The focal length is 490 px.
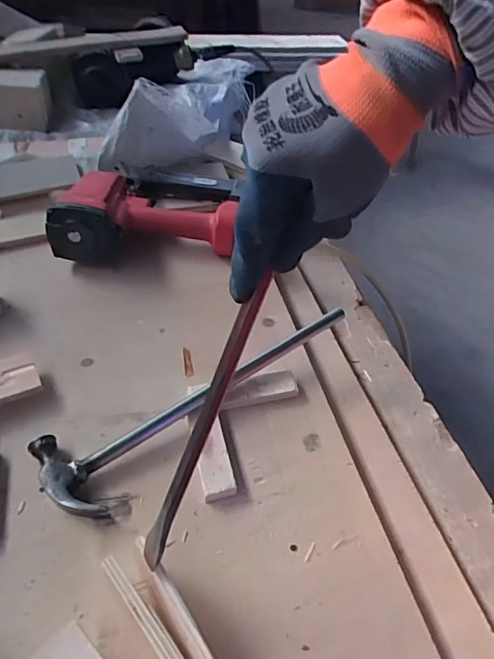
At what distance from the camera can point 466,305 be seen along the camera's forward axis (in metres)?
1.76

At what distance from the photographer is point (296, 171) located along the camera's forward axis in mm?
238

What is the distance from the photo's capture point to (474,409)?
4.573 feet

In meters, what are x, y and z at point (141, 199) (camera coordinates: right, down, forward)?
(-0.150, -0.184, 0.698)

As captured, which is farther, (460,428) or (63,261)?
(460,428)

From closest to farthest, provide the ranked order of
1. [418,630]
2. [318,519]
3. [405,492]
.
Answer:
[418,630], [318,519], [405,492]

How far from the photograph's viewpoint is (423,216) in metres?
2.04

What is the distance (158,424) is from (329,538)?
0.19 metres

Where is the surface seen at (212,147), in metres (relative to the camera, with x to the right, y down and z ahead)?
(-0.065, -0.341, 0.922)

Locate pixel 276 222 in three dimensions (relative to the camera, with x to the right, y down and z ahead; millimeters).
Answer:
(15, -56, 259)

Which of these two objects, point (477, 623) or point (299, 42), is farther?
point (299, 42)

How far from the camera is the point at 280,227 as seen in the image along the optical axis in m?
0.26

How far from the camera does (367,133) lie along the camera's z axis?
0.23 meters

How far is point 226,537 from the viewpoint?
439 millimetres

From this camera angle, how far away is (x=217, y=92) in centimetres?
98.0

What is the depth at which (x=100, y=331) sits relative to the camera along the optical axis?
1.955 ft

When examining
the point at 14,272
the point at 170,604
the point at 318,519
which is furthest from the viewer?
the point at 14,272

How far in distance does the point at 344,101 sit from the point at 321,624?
1.256ft

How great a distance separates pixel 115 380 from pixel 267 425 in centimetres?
17.7

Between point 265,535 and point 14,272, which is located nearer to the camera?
point 265,535

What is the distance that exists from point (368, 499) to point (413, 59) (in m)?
0.38

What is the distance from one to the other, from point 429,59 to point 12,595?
465 millimetres

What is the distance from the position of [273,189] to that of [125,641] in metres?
0.35
